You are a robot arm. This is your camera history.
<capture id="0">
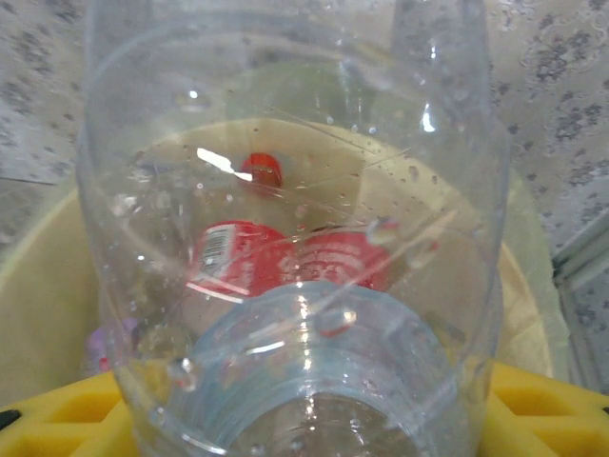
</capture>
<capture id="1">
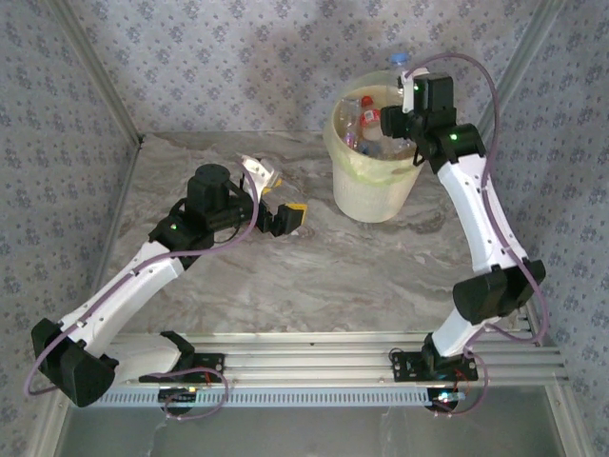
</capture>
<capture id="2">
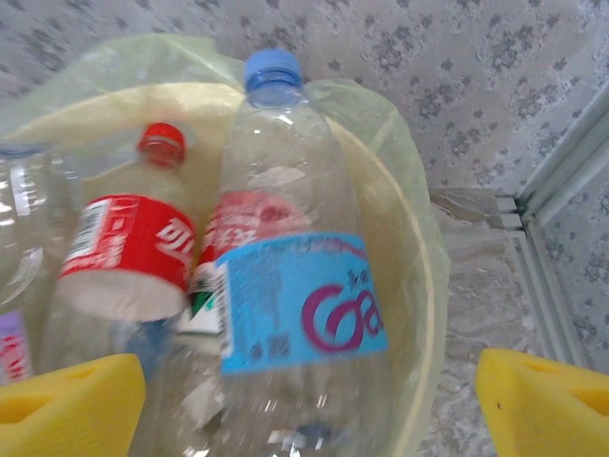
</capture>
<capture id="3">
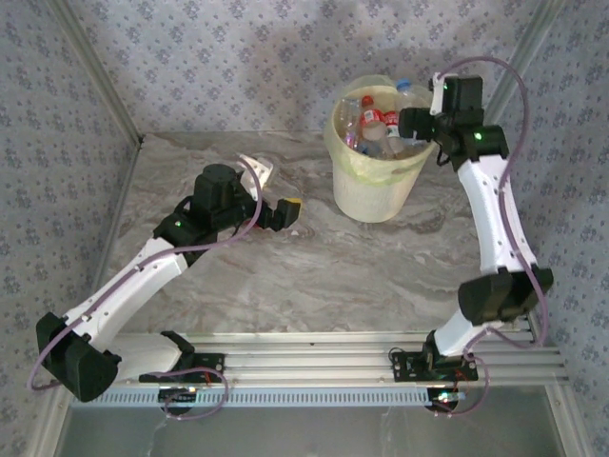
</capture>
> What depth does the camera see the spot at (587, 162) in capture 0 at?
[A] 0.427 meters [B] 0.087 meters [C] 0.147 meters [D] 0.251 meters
[A] 0.427 meters
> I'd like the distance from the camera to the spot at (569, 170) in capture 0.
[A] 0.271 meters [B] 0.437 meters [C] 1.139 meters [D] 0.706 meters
[B] 0.437 meters
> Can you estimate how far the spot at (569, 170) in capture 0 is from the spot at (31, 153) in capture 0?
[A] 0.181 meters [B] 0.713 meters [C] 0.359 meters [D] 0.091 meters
[B] 0.713 meters
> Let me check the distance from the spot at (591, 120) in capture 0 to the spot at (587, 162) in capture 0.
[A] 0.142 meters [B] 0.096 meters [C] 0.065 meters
[C] 0.065 meters
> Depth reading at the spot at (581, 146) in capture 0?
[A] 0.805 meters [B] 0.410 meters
[B] 0.410 meters
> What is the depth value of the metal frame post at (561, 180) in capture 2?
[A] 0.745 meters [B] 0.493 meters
[B] 0.493 meters
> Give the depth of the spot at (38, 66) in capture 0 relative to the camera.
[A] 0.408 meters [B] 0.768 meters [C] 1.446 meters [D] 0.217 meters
[A] 0.408 meters
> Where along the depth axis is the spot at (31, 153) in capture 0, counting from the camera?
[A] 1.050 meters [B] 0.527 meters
[B] 0.527 meters
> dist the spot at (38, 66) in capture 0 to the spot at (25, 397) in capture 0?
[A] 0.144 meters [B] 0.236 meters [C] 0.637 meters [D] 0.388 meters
[D] 0.388 meters
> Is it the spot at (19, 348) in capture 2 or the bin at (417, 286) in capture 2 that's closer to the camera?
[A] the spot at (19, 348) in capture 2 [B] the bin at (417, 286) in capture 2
[B] the bin at (417, 286) in capture 2
